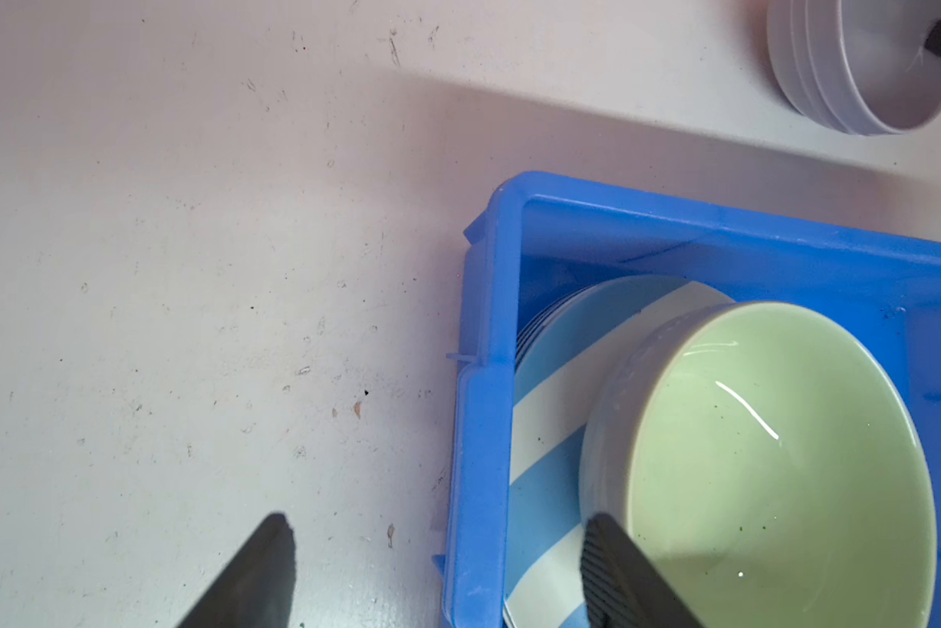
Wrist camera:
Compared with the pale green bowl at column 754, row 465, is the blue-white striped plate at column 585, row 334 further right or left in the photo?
left
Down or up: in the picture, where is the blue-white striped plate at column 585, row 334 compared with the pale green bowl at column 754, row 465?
up
